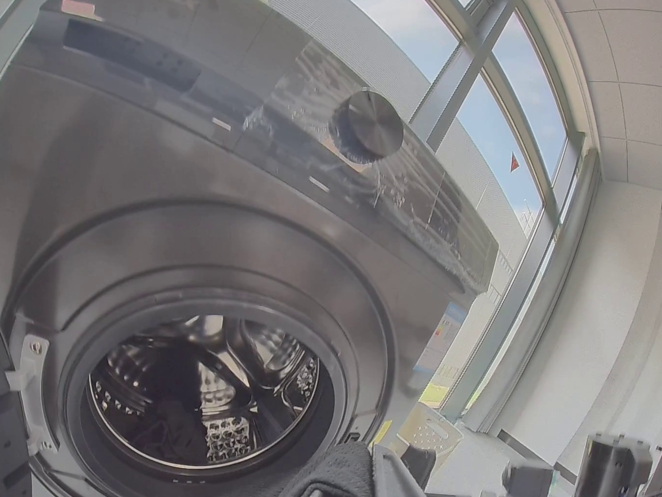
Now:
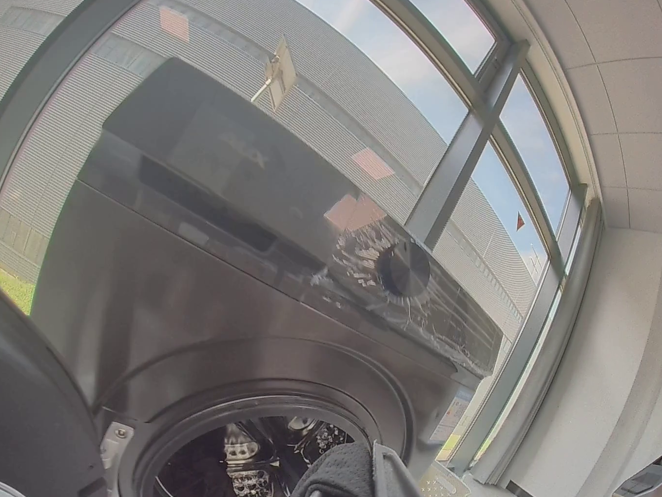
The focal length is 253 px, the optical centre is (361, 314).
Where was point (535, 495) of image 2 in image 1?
[525, 444]
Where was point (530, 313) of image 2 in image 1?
[521, 264]
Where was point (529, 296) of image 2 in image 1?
[520, 247]
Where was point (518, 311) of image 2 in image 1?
[507, 263]
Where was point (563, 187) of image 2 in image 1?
[560, 135]
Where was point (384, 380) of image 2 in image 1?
[353, 276]
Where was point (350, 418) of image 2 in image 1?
[312, 327]
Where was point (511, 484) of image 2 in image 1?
[502, 432]
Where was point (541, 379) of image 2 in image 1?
[533, 328]
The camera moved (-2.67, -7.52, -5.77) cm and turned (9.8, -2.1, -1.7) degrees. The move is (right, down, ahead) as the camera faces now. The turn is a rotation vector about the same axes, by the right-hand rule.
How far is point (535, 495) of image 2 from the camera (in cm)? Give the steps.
In image 1: (525, 444)
Lens distortion: too large to triangulate
Depth by eye: about 162.7 cm
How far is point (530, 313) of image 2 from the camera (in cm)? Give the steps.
In image 1: (521, 264)
Lens distortion: too large to triangulate
Depth by eye: about 189.4 cm
